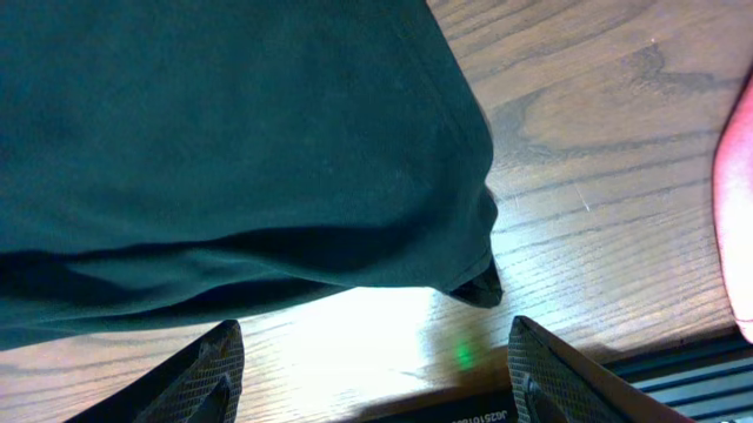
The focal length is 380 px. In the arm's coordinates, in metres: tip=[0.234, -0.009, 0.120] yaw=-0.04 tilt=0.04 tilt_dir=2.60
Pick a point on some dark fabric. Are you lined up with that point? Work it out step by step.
Dark fabric: at (247, 142)
Spot straight below the gripper: (381, 183)
Offset right in the picture ≈ -0.070 m
Offset up in the picture ≈ 0.022 m
Picture right, in the arm's axes = (cos(yaw), sin(yaw)) = (cos(-0.04), sin(-0.04)) = (0.999, -0.040)
Picture up, in the arm's axes = (-sin(yaw), cos(yaw)) = (0.040, 0.999)
Move = offset right × picture right + offset up × picture up = -0.070 × (0.999, -0.040) + 0.022 × (0.040, 0.999) = (-0.069, 0.025) m
New position = tip + move = (0.234, -0.009) + (-0.069, 0.025) = (0.165, 0.016) m
Length of the move = √((-0.069)² + 0.025²) = 0.073 m
Lined up (within 0.02 m)? 0.073 ≥ 0.02, so no
